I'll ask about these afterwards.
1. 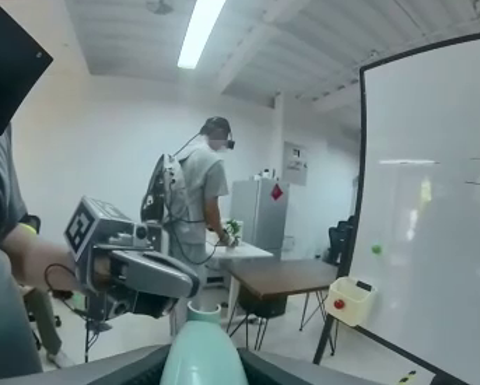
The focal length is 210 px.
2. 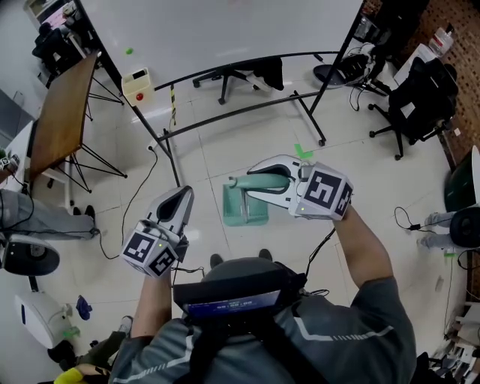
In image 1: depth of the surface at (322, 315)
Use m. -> Roughly 2.38 meters from the viewpoint.
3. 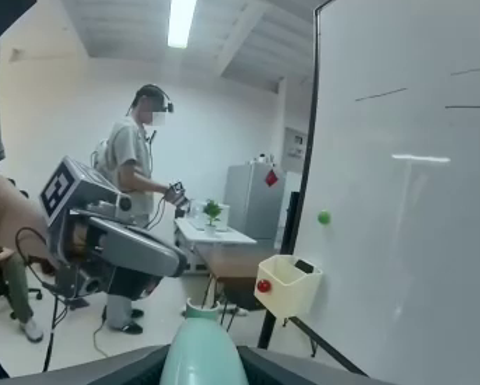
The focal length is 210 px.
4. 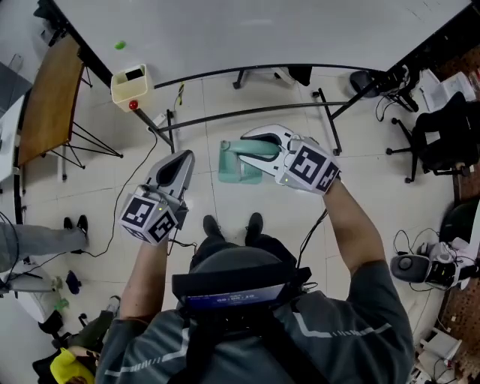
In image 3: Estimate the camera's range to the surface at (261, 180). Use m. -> Approximately 2.61 meters.
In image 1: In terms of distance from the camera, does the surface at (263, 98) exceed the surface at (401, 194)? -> yes
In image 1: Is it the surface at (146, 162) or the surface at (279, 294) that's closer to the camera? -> the surface at (279, 294)
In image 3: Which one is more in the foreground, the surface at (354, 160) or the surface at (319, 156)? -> The surface at (354, 160) is closer to the camera.
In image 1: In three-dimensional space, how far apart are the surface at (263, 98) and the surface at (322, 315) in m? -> approx 3.43 meters
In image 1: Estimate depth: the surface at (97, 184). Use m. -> Around 2.40 meters.
